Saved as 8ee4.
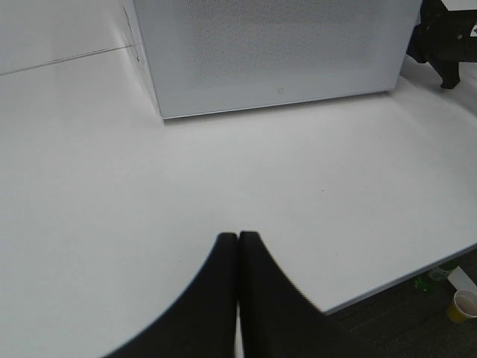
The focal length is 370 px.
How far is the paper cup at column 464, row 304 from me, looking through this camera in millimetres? 1105
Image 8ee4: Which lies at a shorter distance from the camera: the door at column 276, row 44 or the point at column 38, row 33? door at column 276, row 44
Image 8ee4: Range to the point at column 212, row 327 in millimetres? 68
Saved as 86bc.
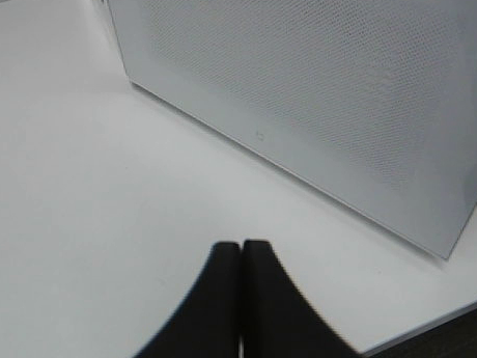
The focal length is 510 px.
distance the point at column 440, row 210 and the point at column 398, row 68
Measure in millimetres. 112
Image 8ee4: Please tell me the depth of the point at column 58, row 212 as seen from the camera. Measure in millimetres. 443
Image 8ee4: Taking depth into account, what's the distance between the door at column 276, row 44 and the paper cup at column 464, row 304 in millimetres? 1055
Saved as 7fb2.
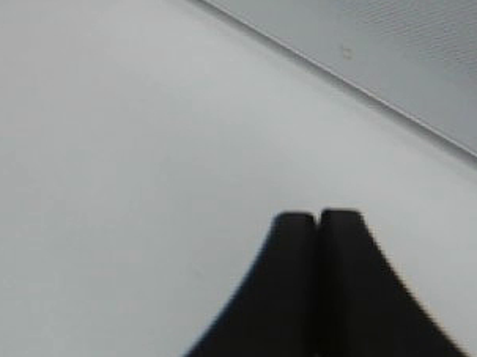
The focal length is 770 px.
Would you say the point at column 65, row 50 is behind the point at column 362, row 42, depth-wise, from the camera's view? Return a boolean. true
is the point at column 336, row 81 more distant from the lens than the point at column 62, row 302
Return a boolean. true
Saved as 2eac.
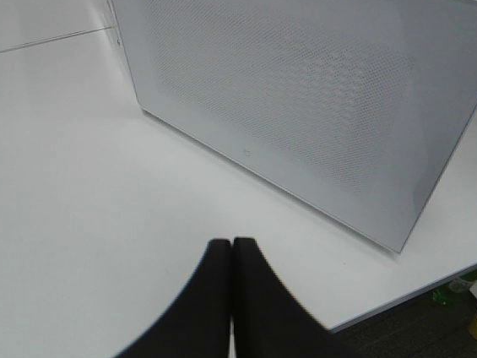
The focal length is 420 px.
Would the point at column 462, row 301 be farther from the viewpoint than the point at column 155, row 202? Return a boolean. true
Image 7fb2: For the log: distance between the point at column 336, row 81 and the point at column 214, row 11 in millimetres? 103
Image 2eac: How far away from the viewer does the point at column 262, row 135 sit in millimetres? 405
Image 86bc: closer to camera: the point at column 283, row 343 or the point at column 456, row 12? point at column 283, row 343
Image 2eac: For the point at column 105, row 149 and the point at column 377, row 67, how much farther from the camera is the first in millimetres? 227
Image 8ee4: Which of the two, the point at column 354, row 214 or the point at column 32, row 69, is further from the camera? point at column 32, row 69
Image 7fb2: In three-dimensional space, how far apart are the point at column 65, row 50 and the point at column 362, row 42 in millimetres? 201
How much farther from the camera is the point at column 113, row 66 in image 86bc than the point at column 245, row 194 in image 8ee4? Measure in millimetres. 112
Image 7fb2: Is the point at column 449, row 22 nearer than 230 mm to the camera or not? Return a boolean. false
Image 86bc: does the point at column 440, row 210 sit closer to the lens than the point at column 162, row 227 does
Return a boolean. true
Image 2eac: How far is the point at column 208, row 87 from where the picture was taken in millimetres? 414
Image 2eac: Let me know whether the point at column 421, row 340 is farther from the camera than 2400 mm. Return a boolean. false
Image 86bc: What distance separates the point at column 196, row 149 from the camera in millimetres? 483
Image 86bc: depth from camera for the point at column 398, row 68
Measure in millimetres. 296
